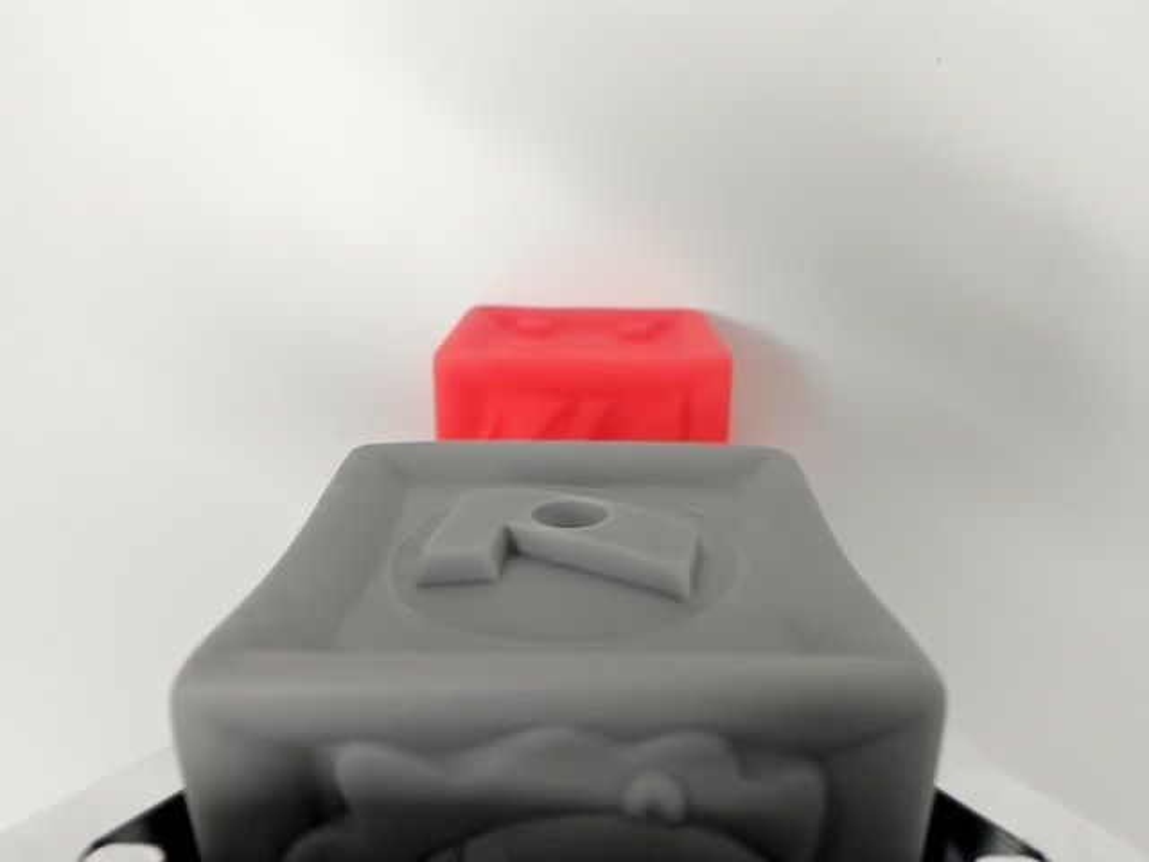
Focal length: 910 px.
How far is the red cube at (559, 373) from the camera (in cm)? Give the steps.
Actual span ≈ 5.4 cm
Endpoints: (435, 373), (731, 375)
Span in the image = √((731 - 435)² + (375 - 373)²) = 296 px
Depth = focal length × actual span / span in the image = 910 × 5.4 / 296 = 16.6 cm
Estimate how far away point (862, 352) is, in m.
0.213
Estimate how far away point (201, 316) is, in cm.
21.3
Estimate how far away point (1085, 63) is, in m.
0.195
